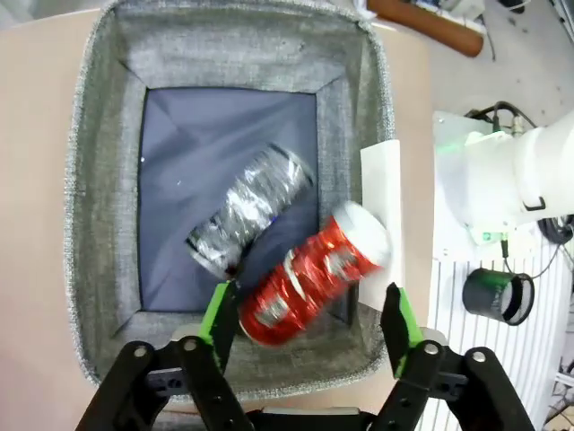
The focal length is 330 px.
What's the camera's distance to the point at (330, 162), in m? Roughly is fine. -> 0.28
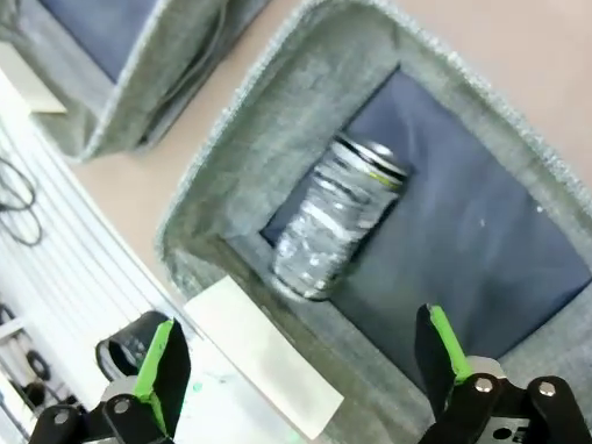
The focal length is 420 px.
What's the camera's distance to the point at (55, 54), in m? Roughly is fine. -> 0.32
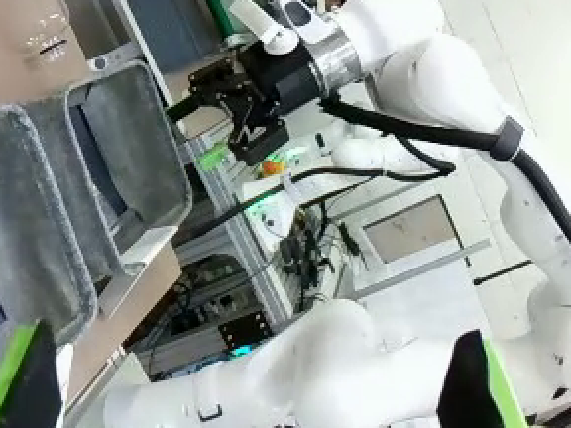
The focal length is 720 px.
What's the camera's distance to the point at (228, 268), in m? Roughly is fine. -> 1.59
